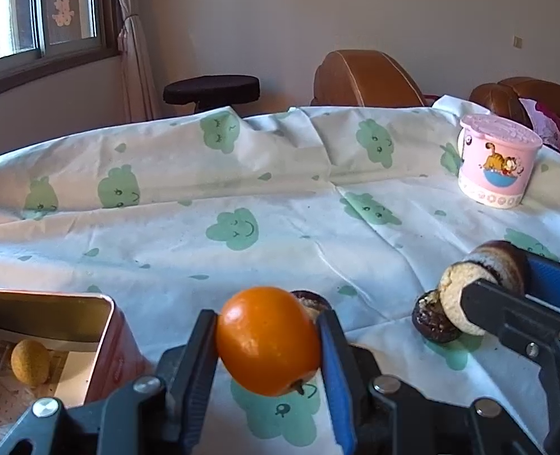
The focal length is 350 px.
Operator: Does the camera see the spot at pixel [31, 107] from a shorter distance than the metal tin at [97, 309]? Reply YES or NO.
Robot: NO.
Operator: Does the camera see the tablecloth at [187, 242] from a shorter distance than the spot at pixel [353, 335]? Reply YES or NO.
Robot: NO.
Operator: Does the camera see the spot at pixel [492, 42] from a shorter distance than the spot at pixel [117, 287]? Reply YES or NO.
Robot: NO.
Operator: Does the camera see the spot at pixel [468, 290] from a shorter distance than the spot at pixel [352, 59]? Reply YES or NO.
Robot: YES.
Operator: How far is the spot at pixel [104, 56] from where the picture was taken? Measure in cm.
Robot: 169.7 centimetres.
